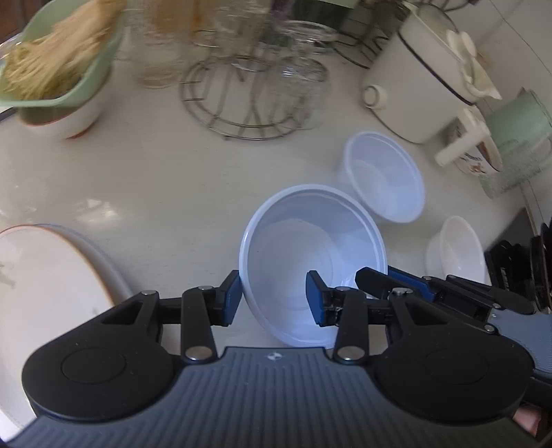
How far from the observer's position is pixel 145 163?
23.4cm

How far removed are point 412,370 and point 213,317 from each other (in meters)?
0.078

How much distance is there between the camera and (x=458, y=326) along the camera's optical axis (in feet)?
0.202

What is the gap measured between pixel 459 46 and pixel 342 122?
22.9 cm

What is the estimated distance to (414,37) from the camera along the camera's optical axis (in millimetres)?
249

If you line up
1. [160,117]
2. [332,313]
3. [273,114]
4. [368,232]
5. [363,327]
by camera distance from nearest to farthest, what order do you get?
[363,327] → [332,313] → [368,232] → [160,117] → [273,114]

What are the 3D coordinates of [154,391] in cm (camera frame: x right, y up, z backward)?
(-2.7, -3.9, -4.3)

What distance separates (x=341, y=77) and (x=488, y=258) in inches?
16.66

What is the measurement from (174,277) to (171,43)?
255 millimetres

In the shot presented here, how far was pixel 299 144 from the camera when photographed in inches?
11.85

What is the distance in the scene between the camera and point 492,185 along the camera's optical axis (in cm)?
41.8

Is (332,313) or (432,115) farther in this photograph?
(432,115)

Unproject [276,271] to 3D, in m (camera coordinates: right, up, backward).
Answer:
(0.001, -0.041, -0.192)

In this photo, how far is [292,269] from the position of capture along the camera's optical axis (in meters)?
0.197

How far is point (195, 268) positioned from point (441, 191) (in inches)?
15.28

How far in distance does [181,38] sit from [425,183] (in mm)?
398

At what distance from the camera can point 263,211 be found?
0.163m

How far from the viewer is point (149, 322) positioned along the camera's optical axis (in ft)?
0.234

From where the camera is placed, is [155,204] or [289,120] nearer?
[155,204]

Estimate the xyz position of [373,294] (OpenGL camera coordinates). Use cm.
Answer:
(7.2, -5.8, -17.5)

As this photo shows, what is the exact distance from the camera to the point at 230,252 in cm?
23.1

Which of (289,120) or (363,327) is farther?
(289,120)

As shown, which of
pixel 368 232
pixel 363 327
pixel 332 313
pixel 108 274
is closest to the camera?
pixel 363 327
